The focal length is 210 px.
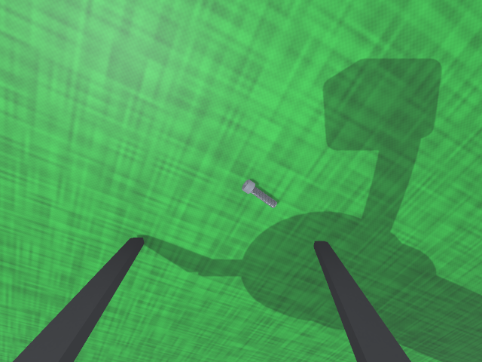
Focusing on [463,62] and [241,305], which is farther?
[241,305]

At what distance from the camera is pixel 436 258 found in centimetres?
12.8

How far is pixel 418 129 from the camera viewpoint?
0.307 ft

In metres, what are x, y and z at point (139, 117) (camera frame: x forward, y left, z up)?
(0.091, 0.044, 0.028)

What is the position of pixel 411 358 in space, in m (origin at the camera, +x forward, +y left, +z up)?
(0.177, -0.144, -0.150)

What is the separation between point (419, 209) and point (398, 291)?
0.218 ft

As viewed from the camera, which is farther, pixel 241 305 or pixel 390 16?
pixel 241 305

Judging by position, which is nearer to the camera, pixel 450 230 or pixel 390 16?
pixel 390 16

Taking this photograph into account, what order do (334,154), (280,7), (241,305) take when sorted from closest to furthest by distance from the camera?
(280,7) < (334,154) < (241,305)

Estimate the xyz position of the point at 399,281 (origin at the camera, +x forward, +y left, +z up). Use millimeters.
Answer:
(136, -103, -65)

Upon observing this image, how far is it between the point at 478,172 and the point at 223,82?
0.13 metres

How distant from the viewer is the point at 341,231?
11.9 cm

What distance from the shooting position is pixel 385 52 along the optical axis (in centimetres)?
8.1

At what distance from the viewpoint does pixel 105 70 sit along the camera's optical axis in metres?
0.08

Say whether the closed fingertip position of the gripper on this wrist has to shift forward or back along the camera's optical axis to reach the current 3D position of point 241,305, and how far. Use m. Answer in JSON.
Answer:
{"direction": "forward", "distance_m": 0.030}

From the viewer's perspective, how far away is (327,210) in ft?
0.37

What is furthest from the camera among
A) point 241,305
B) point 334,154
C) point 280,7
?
point 241,305

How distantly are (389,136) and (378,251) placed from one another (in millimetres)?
71

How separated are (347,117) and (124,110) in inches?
3.80

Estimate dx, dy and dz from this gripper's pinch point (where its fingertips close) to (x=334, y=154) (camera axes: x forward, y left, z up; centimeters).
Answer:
(-1.7, -5.1, 4.6)

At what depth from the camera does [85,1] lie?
0.242 feet

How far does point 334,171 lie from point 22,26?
139 mm

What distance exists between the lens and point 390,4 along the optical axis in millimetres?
75

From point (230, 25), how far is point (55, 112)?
0.267 feet

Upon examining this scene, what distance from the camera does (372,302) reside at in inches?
5.74

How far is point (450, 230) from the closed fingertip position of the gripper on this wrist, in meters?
0.13
